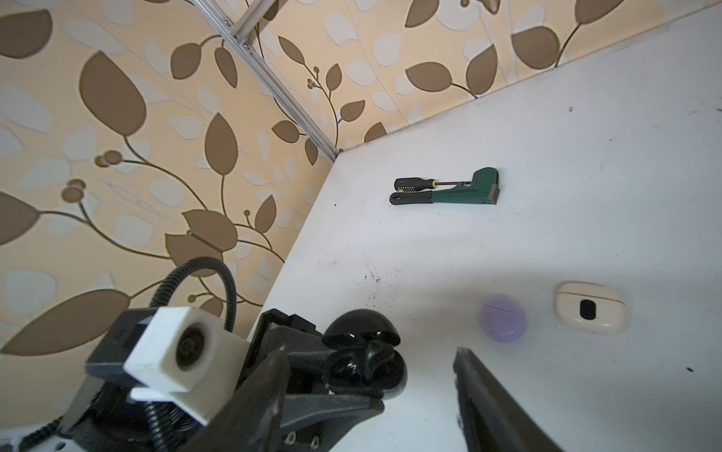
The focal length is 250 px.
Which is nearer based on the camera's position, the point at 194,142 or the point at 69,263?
the point at 69,263

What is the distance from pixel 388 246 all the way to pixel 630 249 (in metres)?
0.33

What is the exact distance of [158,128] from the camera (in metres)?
0.58

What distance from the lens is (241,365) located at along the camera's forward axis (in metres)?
0.19

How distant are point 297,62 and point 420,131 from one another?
0.40 metres

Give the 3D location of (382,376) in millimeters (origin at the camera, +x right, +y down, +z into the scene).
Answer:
(13, 80, 145)

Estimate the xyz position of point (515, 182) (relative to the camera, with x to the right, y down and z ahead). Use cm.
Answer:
(24.9, -6.6, 39.9)

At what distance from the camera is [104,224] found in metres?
0.50

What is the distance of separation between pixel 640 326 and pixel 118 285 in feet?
2.59

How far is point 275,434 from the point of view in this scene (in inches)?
3.55

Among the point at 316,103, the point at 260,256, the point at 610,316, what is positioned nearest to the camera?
the point at 610,316

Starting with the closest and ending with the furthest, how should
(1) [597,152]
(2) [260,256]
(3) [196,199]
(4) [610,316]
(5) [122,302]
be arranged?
(4) [610,316] → (1) [597,152] → (5) [122,302] → (3) [196,199] → (2) [260,256]

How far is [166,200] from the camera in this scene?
0.58m

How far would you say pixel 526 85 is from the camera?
20.03 inches

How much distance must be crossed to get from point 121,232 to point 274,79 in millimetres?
544

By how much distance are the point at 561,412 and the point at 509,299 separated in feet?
0.36

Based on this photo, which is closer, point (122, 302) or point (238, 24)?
point (122, 302)

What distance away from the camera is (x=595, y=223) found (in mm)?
300

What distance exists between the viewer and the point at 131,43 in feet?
1.81

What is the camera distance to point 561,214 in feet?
1.08

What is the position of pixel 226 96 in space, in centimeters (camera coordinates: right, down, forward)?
(-36.6, -33.0, 69.6)

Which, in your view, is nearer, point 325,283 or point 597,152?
point 597,152

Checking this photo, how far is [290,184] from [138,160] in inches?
14.59
